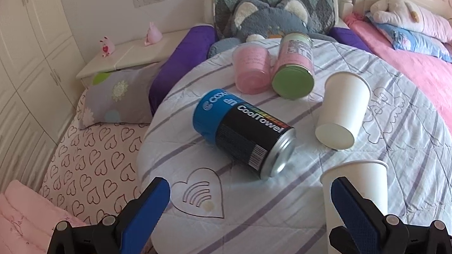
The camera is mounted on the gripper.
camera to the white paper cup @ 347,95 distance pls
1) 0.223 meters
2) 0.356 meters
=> 1)
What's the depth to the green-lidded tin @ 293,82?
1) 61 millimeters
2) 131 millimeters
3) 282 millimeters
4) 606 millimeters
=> 3)
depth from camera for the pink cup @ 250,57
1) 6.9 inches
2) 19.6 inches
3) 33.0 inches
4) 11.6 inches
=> 4)
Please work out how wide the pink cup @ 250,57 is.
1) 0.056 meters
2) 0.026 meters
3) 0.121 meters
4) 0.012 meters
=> 1)
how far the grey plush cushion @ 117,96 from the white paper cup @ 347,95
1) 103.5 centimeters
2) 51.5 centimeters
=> 1)
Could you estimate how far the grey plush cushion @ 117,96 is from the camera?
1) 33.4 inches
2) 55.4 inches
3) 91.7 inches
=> 1)
